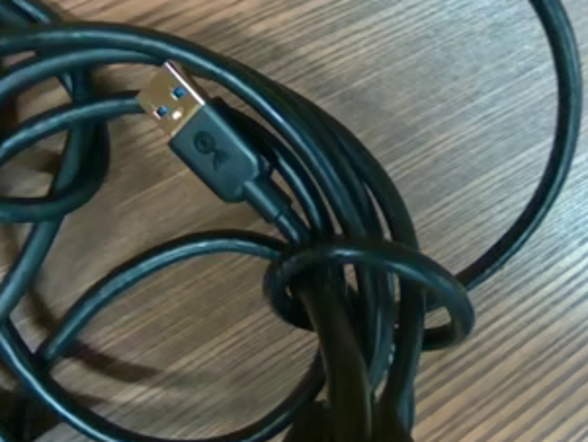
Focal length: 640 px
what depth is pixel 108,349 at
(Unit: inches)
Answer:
7in.
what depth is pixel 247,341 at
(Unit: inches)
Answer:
8in.
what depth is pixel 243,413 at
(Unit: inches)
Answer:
8in.
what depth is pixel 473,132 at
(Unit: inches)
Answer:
8in.
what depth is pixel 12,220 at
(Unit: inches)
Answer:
5in.
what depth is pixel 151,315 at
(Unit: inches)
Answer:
7in.
